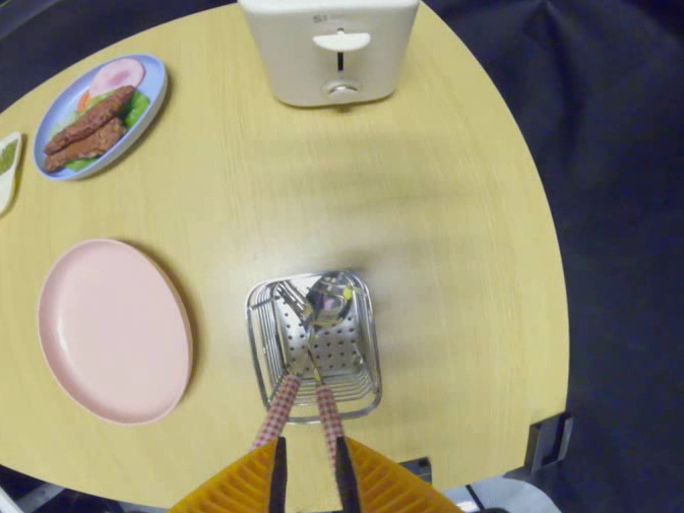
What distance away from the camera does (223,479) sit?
0.081 metres

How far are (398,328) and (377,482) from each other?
206 millimetres

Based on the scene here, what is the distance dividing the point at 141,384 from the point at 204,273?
150 mm

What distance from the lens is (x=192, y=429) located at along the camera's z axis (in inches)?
10.41

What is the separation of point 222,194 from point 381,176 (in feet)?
0.503

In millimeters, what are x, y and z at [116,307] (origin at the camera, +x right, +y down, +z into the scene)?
(-228, 51, 271)

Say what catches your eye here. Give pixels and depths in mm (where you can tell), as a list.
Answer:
- white toaster (326, 25)
- fork (291, 301): 280 mm
- wire cutlery holder (313, 346)
- wooden table (433, 234): 302 mm
- pink plate (115, 330): 269 mm

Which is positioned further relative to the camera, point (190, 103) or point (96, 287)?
point (190, 103)

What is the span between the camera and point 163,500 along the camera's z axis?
0.246 m

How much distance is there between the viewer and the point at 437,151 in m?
0.313

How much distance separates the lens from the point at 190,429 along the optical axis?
0.867ft

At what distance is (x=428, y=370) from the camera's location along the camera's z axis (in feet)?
0.929

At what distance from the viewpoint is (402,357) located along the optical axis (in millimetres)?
284

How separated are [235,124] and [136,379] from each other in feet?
1.052

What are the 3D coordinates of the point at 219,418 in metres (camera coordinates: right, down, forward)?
(-0.121, 0.179, 0.268)

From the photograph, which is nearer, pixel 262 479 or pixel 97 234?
pixel 262 479

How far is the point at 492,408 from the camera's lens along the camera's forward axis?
28.0 centimetres

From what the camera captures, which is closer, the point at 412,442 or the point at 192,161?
the point at 412,442
